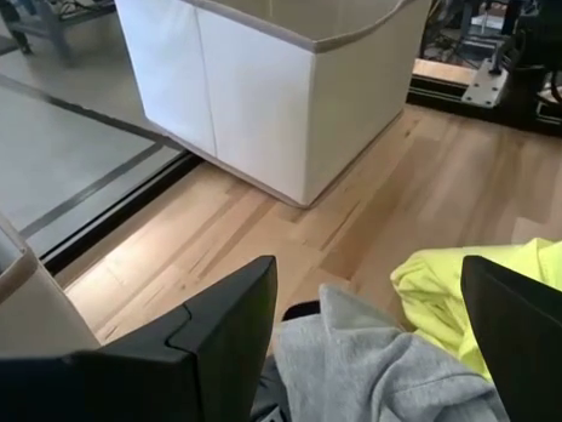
Input: In the image, should the dark grey garment near <270, 401> move up or down to reach the yellow garment near <429, 300>?
Output: up
Input: Relative position in the image: is the dark grey garment near <270, 401> right or left of the yellow garment near <429, 300>?
Output: left
